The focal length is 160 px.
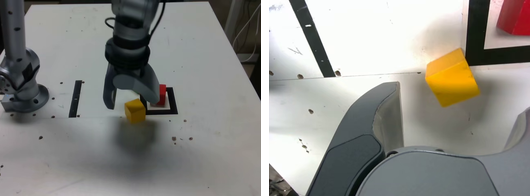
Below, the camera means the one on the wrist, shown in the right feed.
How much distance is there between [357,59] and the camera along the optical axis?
0.666ft

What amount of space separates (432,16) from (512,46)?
0.285ft

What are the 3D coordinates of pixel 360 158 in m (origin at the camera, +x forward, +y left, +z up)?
(0.065, 0.016, -0.025)

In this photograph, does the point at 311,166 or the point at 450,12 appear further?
the point at 311,166

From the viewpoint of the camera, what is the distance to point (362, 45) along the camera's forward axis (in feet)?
0.626

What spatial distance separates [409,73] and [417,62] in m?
0.018

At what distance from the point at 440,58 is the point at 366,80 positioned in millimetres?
101

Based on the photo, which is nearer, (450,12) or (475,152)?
(450,12)

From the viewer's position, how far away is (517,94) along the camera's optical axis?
0.188 m

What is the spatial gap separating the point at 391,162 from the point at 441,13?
153 millimetres

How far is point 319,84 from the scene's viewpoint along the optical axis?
0.238 metres

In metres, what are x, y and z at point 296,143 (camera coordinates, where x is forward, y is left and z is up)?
(0.341, 0.219, -0.097)

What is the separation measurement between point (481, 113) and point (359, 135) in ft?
0.619

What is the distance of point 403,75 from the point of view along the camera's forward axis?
0.203 meters

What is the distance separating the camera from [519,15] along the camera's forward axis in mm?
114

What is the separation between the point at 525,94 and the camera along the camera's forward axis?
186 mm

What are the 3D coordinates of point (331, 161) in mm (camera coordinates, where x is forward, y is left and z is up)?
(66, 28, -26)

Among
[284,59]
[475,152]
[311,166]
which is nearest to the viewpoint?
[284,59]

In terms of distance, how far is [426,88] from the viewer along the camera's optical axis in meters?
0.207

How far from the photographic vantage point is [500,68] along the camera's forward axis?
0.176 meters

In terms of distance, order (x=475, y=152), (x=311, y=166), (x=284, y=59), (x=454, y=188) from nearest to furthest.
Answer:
(x=454, y=188), (x=284, y=59), (x=475, y=152), (x=311, y=166)

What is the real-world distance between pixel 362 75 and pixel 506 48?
16.9 cm

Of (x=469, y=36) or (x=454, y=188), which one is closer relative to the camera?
(x=454, y=188)
